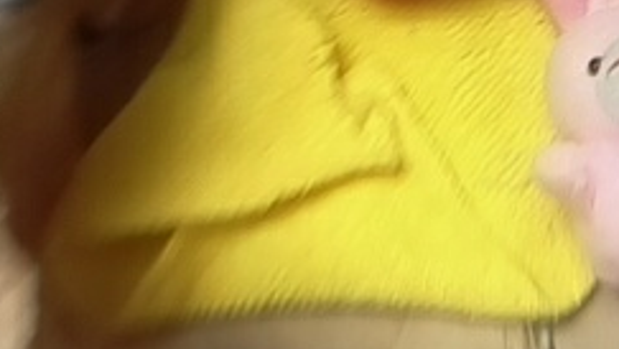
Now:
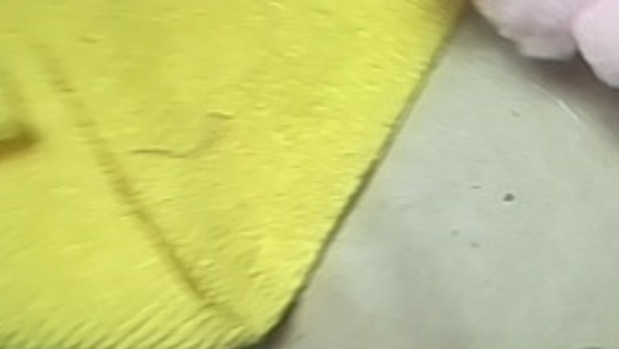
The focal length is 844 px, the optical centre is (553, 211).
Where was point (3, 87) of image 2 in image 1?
[389, 122]
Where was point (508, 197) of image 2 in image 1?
out of view
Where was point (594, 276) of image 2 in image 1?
out of view
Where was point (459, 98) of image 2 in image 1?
out of view
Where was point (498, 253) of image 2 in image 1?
out of view
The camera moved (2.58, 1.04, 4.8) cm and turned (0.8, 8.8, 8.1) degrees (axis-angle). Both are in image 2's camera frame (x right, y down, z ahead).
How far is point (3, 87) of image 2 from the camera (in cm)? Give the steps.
Match in image 1: (389, 122)
Lens distortion: too large to triangulate
Depth by eye ≈ 14.0 cm
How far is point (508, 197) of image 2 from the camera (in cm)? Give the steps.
Match in image 1: out of view, so can't triangulate
Depth by eye ≈ 15.5 cm
